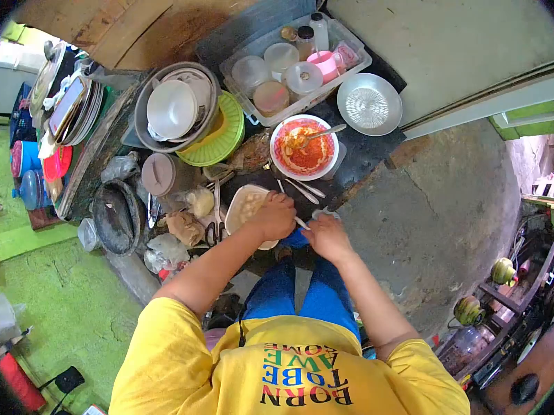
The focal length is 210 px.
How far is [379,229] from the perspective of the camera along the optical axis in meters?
1.168

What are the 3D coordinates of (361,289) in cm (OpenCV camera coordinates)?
(17.7, 17.3, 40.1)

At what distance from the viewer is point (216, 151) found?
19.74 inches

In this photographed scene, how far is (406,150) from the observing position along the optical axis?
3.474 feet

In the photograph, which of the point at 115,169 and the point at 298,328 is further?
the point at 115,169

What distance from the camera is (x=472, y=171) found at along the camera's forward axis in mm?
997

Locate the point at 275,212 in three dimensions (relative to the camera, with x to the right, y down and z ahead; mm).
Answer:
(-3, 11, 476)

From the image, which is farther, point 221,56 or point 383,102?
point 383,102

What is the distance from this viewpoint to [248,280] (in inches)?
47.35

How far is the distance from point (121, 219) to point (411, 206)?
1434 mm

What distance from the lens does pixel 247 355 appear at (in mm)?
246

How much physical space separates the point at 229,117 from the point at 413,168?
1116 millimetres

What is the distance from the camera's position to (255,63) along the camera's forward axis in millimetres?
466

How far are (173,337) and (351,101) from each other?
647 mm

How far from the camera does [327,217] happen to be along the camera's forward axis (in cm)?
51.4

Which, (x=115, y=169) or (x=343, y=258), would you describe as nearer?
(x=343, y=258)

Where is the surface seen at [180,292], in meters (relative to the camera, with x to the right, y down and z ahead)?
(-0.164, 0.146, 0.316)

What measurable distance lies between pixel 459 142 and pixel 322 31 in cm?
126.9

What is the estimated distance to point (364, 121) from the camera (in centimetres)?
51.9

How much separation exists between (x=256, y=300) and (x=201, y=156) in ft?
1.540

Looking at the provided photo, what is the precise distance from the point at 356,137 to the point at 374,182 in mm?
678
